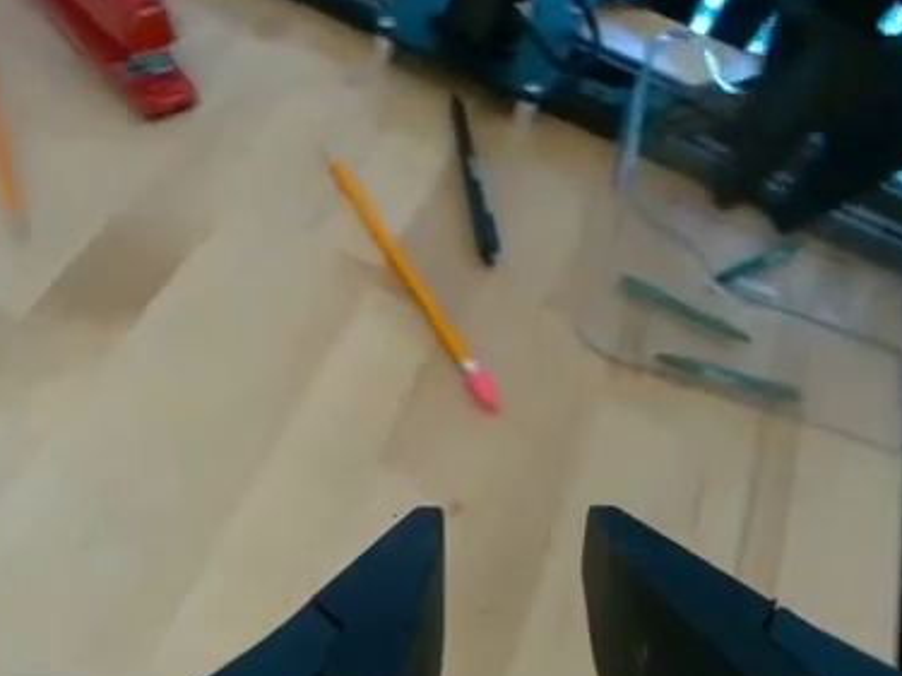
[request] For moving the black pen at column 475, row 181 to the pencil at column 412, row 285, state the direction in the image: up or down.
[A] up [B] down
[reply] B
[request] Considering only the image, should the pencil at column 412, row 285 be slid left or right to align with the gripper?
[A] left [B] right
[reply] B
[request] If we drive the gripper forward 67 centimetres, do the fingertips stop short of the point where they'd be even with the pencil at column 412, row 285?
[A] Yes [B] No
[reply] B
